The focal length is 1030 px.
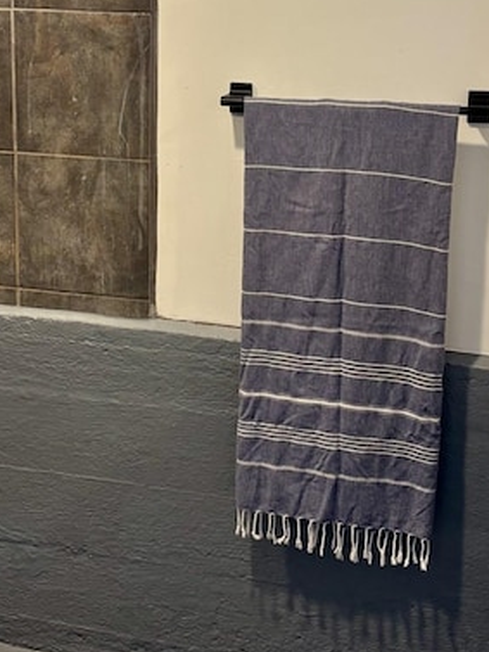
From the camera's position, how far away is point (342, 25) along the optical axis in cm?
199

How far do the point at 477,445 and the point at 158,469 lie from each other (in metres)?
0.68

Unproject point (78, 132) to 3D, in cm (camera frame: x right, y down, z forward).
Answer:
(-36, -42, 218)

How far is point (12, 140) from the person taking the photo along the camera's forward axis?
2221mm

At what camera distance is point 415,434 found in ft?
6.85

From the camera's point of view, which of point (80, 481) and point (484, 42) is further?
point (80, 481)

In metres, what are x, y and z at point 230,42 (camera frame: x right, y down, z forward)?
(-0.03, -0.58, 2.05)

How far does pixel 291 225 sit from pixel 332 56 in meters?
0.35

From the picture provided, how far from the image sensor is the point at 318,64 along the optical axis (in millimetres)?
2030

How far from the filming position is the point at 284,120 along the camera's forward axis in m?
1.99

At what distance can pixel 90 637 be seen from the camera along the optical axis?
8.14 feet

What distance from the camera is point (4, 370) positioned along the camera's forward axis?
2.34m

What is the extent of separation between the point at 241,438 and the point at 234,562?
1.08 ft

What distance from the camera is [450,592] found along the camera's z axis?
224 cm

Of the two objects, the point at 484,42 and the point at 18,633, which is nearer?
the point at 484,42

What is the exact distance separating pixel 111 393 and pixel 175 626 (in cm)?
55

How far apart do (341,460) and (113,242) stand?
66 cm

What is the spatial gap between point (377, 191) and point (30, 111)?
0.78m

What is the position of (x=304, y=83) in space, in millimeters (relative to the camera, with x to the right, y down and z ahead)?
(123, -487, 2048)

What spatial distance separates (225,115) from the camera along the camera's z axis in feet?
6.92

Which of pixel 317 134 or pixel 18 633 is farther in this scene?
pixel 18 633
